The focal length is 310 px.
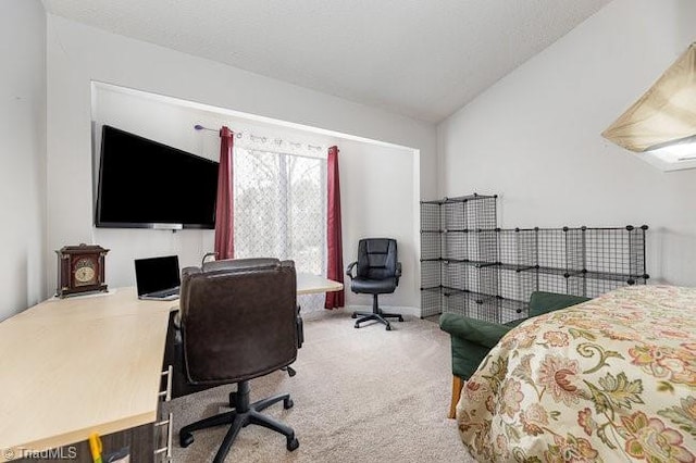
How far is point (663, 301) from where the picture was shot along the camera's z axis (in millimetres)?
1342

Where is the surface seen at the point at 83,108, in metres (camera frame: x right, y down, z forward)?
(-1.73, -0.81, 2.02)

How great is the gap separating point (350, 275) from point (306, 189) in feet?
4.13

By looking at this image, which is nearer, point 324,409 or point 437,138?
point 324,409

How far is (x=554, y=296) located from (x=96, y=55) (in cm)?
361

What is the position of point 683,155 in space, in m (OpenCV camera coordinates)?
(2.43, -0.55, 2.24)

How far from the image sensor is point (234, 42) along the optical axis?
2.31 metres

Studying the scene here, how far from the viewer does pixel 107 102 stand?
8.50 ft

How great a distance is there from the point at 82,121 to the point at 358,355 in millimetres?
2760

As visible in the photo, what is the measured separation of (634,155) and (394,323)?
9.25 feet

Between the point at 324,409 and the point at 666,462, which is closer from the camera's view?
the point at 666,462

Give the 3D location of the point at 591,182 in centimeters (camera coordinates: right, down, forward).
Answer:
(217, -44, 276)

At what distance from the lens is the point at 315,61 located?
2.65 m

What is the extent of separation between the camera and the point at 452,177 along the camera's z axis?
4.01m

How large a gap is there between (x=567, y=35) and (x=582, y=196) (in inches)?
59.4

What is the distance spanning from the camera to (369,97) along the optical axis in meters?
3.33

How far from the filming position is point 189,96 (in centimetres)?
237

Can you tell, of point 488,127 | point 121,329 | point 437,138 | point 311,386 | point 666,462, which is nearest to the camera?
point 666,462

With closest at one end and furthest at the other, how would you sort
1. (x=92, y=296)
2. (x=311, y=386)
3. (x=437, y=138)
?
1. (x=92, y=296)
2. (x=311, y=386)
3. (x=437, y=138)

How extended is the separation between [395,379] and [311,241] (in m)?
2.14

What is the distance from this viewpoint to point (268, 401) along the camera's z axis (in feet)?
6.42

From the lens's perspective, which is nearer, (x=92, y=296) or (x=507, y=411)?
(x=507, y=411)

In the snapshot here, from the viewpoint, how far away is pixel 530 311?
2.41 meters
